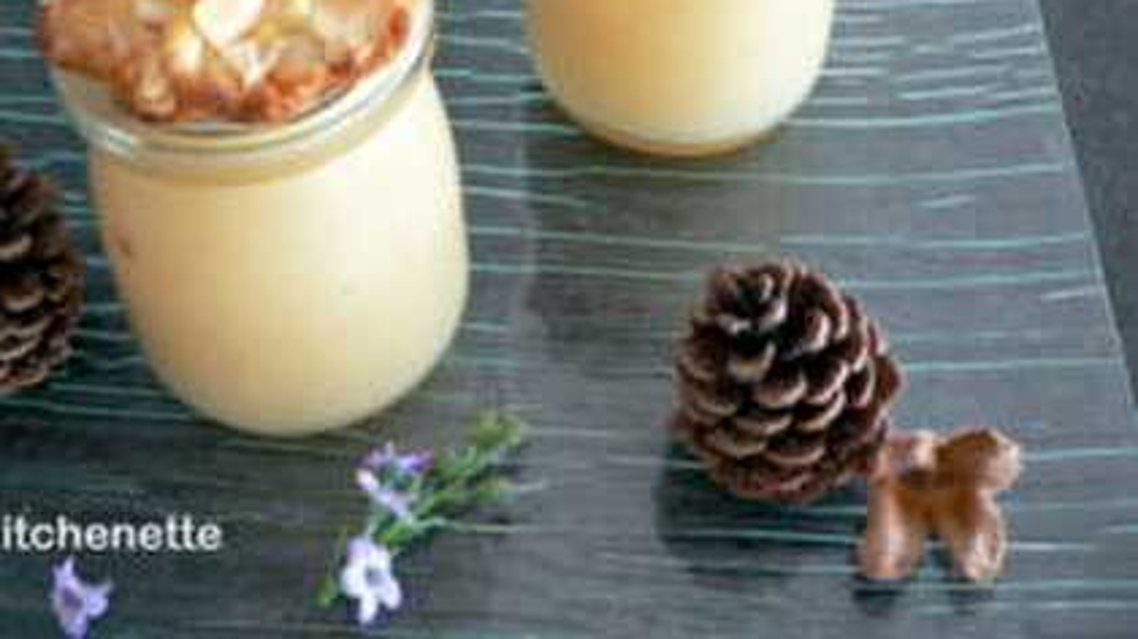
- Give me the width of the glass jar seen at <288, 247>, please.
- 0.064 meters
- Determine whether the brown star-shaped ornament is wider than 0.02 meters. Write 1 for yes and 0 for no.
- 1
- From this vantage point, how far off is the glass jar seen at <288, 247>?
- 0.482 meters
